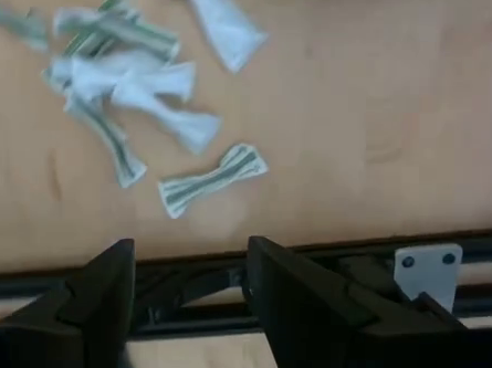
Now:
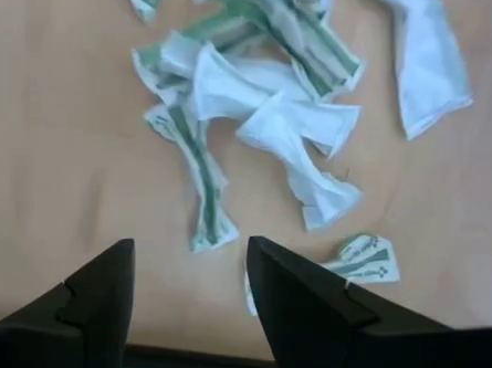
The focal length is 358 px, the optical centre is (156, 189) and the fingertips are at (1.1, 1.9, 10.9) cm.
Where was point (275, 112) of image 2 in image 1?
[129, 83]
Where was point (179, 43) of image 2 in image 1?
[61, 59]
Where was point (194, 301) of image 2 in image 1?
[138, 220]
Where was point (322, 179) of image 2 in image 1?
[180, 116]
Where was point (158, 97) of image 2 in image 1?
[65, 96]
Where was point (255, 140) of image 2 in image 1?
[123, 104]
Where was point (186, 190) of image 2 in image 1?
[103, 148]
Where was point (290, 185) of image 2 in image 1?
[161, 126]
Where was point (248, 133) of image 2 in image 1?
[116, 101]
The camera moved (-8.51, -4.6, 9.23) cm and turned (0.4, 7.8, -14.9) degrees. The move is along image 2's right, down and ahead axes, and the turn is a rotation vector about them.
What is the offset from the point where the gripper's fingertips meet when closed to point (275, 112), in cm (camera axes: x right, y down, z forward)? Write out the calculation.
In image 1: (129, 83)
Lens distortion: small
With the camera's turn undone = (129, 83) rotated by (-0.4, -7.8, 14.9) degrees = (108, 74)
Shift in x = 108 − 275 = -167 px
Pixels from centre = 108 − 156 = -48 px
Depth = (focal length × move right − pixels from centre × move ahead) ÷ shift = (358 × (-8.51) − (-48) × 9.23) ÷ (-167) = (-3046.58 − (-443.04)) ÷ (-167) = -2603.54 ÷ (-167) = 15.6 cm
Right of the camera = (x − centre x) × depth ÷ focal length = (275 − 156) × 15.6 ÷ 358 = 5.2 cm
Down from the camera = (y − centre y) × depth ÷ focal length = (112 − 189) × 15.6 ÷ 358 = -3.4 cm
From the fingertips = (right, down, depth) − fingertips = (5.2, -3.4, 15.6) − (1.1, 1.9, 10.9) = (4.1, -5.3, 4.7) cm
Would the fingertips close on that exact spot? no
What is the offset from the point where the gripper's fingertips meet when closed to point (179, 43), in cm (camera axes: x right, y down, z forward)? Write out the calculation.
In image 1: (61, 59)
Lens distortion: small
With the camera's turn undone = (61, 59) rotated by (-0.4, -7.8, 14.9) degrees = (46, 29)
Shift in x = 46 − 179 = -133 px
Pixels from centre = 46 − 156 = -110 px
Depth = (focal length × move right − pixels from centre × move ahead) ÷ shift = (358 × (-8.51) − (-110) × 9.23) ÷ (-133) = (-3046.58 − (-1015.3)) ÷ (-133) = -2031.28 ÷ (-133) = 15.3 cm
Right of the camera = (x − centre x) × depth ÷ focal length = (179 − 156) × 15.3 ÷ 358 = 1.0 cm
Down from the camera = (y − centre y) × depth ÷ focal length = (43 − 189) × 15.3 ÷ 358 = -6.2 cm
From the fingertips = (right, down, depth) − fingertips = (1.0, -6.2, 15.3) − (1.1, 1.9, 10.9) = (-0.1, -8.1, 4.4) cm
Would the fingertips close on that exact spot? no
